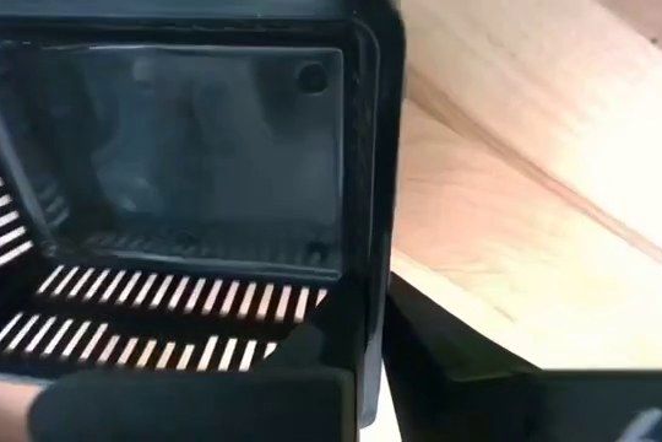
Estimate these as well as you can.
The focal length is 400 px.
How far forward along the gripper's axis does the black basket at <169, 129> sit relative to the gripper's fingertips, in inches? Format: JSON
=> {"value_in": 1.8}
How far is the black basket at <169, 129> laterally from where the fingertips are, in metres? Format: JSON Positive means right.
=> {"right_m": -0.069}
